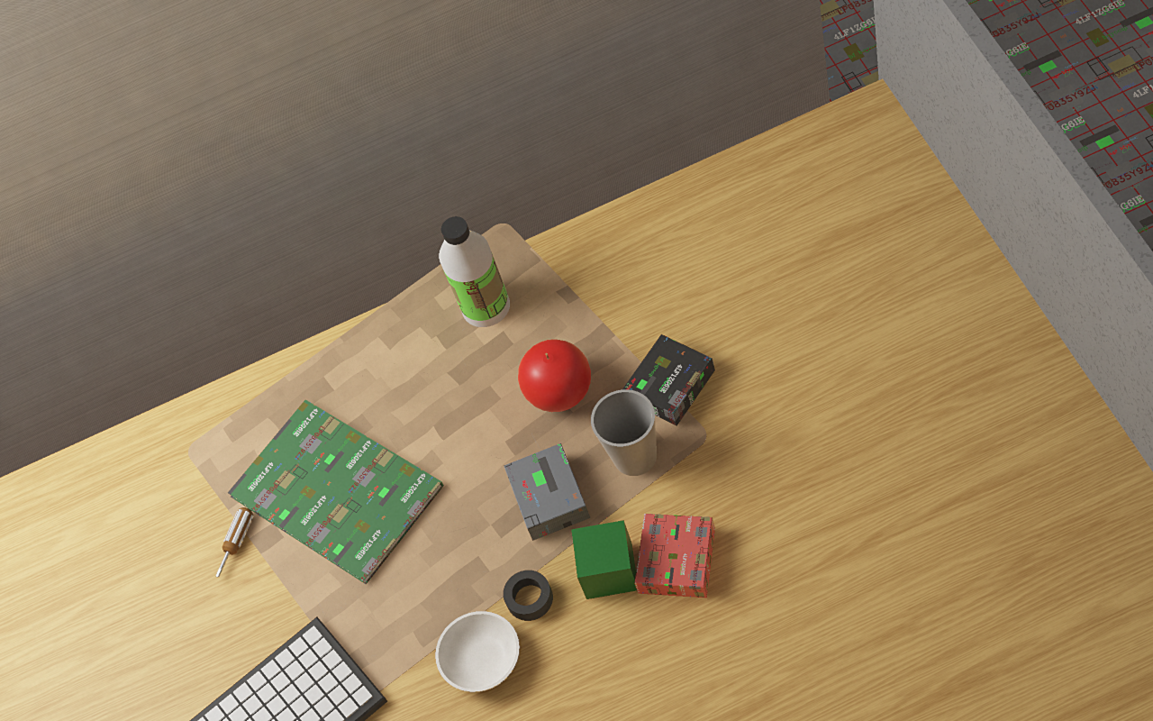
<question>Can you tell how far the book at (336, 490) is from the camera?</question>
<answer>Approx. 2.20 m.</answer>
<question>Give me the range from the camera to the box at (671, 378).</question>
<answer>Approx. 2.17 m.</answer>
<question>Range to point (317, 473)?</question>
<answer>Approx. 2.21 m.</answer>
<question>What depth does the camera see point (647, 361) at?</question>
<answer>Approx. 2.19 m.</answer>
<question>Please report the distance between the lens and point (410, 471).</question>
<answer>Approx. 2.19 m.</answer>
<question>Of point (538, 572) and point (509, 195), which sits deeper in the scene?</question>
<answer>Point (509, 195).</answer>
